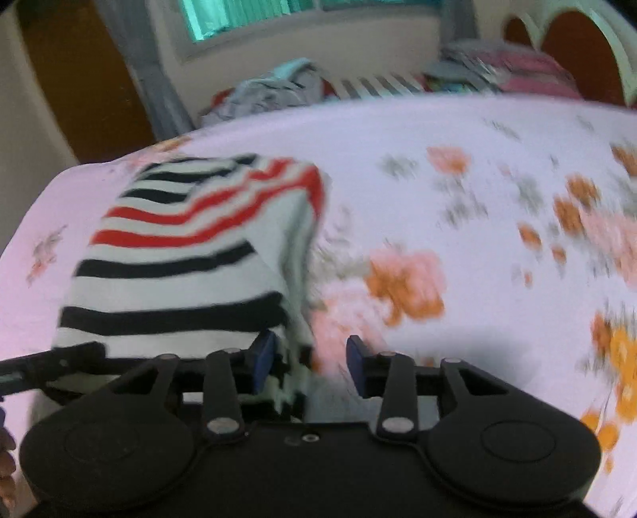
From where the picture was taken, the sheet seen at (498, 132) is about 29 centimeters away.
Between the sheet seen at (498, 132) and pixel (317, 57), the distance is 149 centimeters.
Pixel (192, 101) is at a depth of 150 centimeters.
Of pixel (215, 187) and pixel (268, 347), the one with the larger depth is pixel (215, 187).
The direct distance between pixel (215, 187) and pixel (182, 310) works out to 13 centimeters.
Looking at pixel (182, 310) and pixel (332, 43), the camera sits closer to pixel (182, 310).
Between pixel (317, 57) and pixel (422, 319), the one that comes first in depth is pixel (422, 319).
